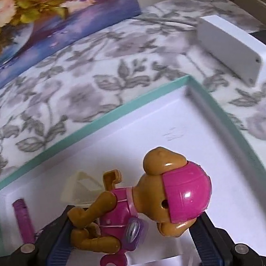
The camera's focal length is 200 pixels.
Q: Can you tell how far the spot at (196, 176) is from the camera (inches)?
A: 3.5 in
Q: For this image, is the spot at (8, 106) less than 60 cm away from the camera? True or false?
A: true
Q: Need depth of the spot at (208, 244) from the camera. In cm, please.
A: 7.7 cm
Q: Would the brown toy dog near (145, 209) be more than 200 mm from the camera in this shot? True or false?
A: false
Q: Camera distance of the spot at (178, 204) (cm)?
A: 8.5 cm
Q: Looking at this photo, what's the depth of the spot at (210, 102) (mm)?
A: 189 mm
